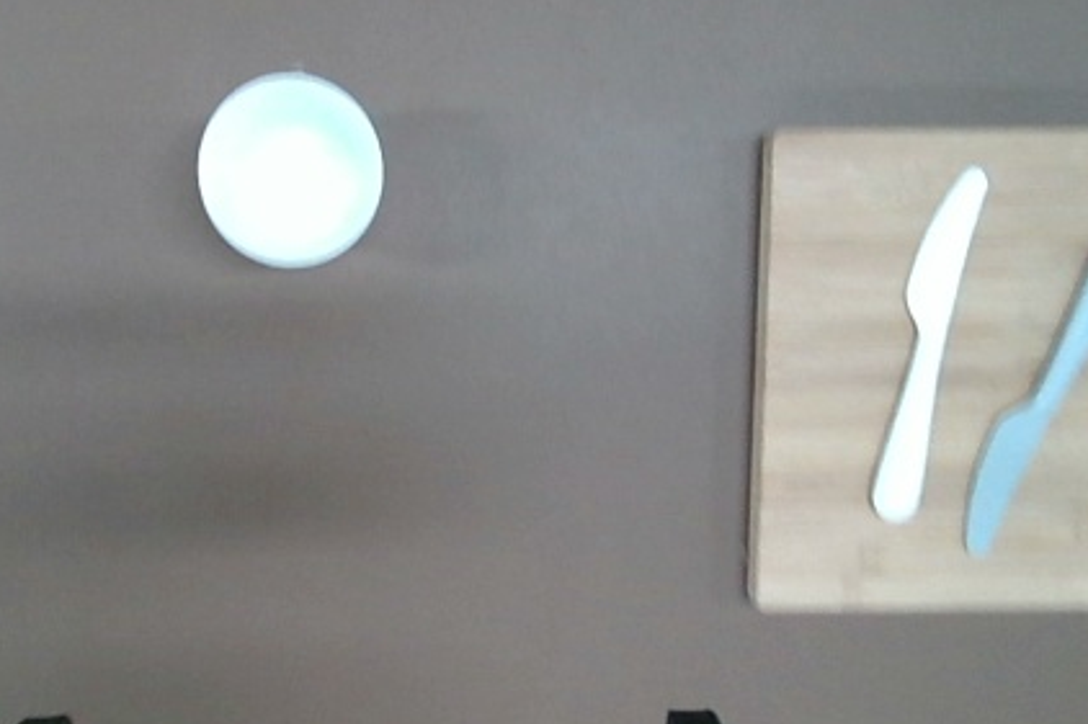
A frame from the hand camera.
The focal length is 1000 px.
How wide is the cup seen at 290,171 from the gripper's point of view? Something like 3.1 inches.
